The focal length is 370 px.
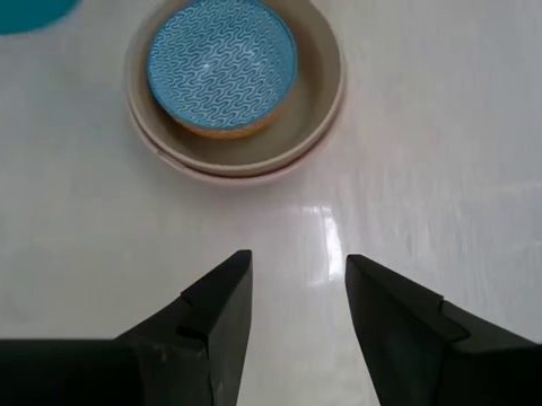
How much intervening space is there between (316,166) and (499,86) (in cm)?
25.0

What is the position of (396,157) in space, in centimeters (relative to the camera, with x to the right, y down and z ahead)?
(14.3, -5.2, 41.5)

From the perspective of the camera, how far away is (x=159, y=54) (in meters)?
0.30

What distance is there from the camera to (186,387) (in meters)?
0.05

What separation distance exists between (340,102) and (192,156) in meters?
0.13

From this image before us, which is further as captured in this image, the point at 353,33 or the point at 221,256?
the point at 353,33

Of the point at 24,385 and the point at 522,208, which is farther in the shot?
the point at 522,208

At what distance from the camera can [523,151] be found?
0.43 metres

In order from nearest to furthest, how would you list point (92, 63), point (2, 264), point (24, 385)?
point (24, 385), point (2, 264), point (92, 63)

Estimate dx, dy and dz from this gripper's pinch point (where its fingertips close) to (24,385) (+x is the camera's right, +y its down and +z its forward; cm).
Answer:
(-3.4, -0.1, -7.4)

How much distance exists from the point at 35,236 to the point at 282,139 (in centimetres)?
27.6

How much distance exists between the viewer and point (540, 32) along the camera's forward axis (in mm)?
462

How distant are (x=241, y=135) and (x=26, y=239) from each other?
10.04 inches

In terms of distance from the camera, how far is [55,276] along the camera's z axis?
367 mm

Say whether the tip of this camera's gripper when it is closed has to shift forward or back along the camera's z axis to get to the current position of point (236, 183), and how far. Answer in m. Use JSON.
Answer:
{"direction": "forward", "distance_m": 0.194}

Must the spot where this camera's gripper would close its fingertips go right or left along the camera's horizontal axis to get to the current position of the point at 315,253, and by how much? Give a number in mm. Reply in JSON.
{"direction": "right", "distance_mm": 38}

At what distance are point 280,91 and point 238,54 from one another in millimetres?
51

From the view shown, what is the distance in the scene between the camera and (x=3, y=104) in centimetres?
40.3

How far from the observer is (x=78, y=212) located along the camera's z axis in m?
0.38

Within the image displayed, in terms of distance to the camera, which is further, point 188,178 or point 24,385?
point 188,178

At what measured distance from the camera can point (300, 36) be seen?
0.33 meters

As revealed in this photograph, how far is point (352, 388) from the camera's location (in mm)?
363

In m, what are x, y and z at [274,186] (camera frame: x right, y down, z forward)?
(0.004, -0.018, 0.400)

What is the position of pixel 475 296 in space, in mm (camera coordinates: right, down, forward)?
(218, 99, 389)

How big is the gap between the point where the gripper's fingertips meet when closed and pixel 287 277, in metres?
0.28

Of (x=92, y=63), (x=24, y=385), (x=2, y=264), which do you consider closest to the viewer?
(x=24, y=385)

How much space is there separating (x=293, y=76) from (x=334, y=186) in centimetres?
14.4
